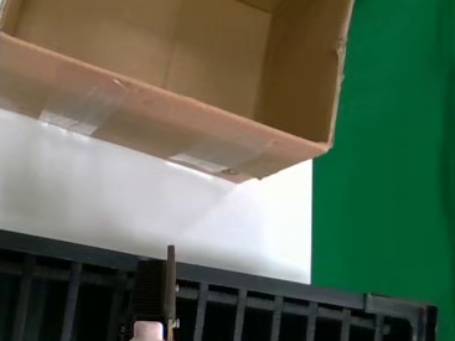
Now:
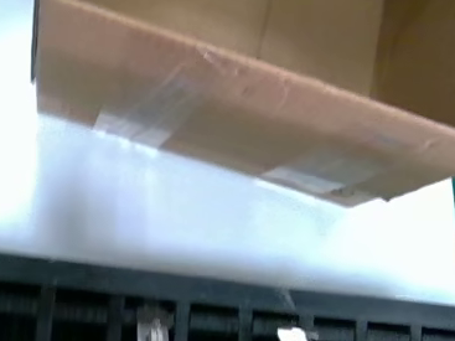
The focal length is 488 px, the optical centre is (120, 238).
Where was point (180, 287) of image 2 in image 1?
[74, 251]
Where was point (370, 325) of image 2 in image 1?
[210, 287]
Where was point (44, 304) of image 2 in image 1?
out of view
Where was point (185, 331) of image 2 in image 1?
[77, 284]
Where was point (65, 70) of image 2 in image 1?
[8, 81]
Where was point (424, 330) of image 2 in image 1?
[253, 294]
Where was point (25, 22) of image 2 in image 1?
out of view
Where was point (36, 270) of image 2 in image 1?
out of view
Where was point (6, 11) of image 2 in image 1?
out of view
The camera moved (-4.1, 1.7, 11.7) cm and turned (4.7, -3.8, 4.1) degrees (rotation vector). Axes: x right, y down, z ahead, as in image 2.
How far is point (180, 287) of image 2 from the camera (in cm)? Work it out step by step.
Match in image 1: (74, 251)
Lens distortion: small
With the camera's turn undone = (74, 251) rotated by (-4.7, 3.8, -4.1) degrees = (109, 293)
Disparity in x = 109 − 180 = -71 px
Pixels from centre = 109 − 120 = -11 px
Depth = (focal length × move right − pixels from centre × move ahead) / disparity = (488 × (-4.1) − (-11) × 11.7) / (-71) = (-2000.8 − (-128.7)) / (-71) = -1872.1 / (-71) = 26.4 cm
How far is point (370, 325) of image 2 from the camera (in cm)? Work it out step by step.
Match in image 1: (210, 287)
Lens distortion: small
With the camera's turn undone = (210, 287) rotated by (-4.7, 3.8, -4.1) degrees = (250, 321)
Disparity in x = 250 − 370 = -120 px
Pixels from centre = 250 − 120 = 130 px
Depth = (focal length × move right − pixels from centre × move ahead) / disparity = (488 × (-4.1) − 130 × 11.7) / (-120) = (-2000.8 − 1521) / (-120) = -3521.8 / (-120) = 29.3 cm
